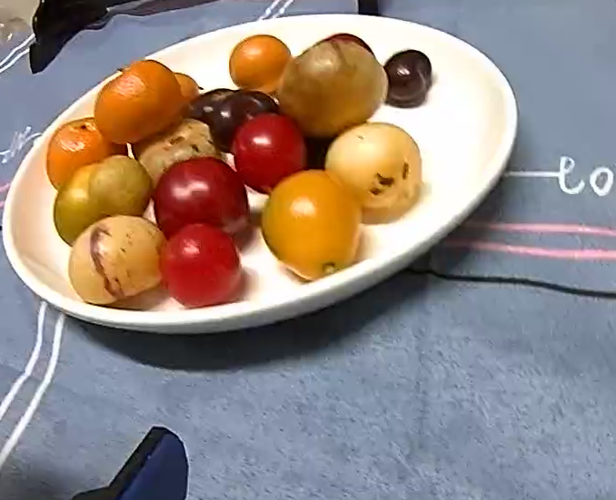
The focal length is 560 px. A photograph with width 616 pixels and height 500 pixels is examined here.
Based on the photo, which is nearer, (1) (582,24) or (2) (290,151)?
(2) (290,151)

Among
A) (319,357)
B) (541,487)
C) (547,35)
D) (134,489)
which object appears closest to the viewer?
(134,489)

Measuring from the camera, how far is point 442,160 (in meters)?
0.25

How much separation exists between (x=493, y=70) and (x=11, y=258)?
0.24 m

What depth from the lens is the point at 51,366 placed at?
0.21 metres

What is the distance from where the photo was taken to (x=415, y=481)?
15.3 centimetres

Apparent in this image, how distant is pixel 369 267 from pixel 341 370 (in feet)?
0.13

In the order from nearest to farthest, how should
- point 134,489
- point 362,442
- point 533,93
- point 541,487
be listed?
1. point 134,489
2. point 541,487
3. point 362,442
4. point 533,93

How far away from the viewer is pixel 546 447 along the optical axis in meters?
0.15

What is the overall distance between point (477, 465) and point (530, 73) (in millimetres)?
251

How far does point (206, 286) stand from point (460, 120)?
0.15 m

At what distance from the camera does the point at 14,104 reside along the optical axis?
0.43 meters

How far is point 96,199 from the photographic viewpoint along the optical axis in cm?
21.7

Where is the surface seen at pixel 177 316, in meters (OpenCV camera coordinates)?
(-0.042, 0.021, 0.175)

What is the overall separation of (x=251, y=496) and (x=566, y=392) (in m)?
0.10

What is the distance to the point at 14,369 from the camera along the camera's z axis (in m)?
0.22

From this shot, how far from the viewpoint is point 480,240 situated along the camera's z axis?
0.22 m

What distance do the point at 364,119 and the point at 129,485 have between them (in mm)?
175

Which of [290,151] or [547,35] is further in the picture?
[547,35]

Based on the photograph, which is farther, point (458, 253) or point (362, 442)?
point (458, 253)

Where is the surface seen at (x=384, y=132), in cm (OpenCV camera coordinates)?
(2.9, -4.6, 21.6)

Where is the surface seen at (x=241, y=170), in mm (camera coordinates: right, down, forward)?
(-27, -32, 223)

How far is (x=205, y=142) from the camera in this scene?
0.825ft
